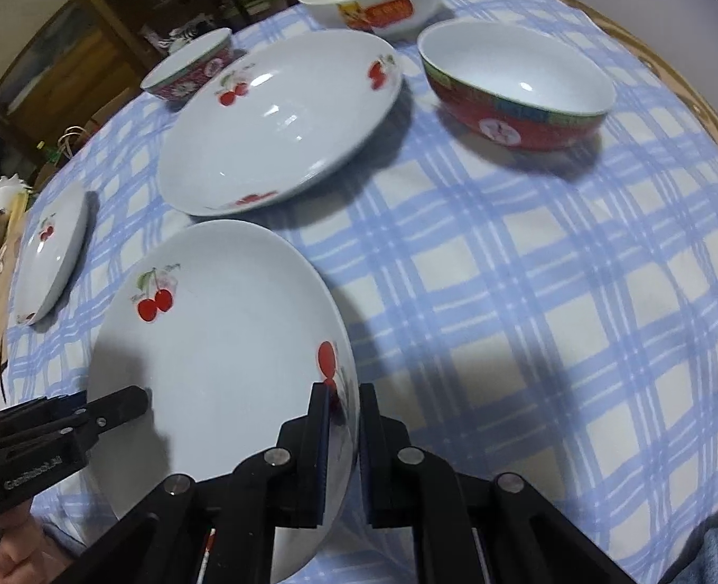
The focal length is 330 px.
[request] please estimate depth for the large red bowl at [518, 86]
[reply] Relative to the camera, the large red bowl at [518, 86] sits at a depth of 16.8 centimeters.
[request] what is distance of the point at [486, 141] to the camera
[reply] The estimated depth of the point at [486, 141] from the camera is 16.0 centimeters.
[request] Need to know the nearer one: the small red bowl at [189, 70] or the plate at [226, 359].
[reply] From the camera's viewpoint, the closer of the small red bowl at [189, 70] and the plate at [226, 359] is the plate.
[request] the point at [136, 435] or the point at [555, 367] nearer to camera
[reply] When the point at [136, 435] and the point at [555, 367] are compared by distance to the camera, the closer is the point at [555, 367].
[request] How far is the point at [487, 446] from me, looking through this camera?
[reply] The camera sees the point at [487, 446] at a depth of 12.2 centimeters.
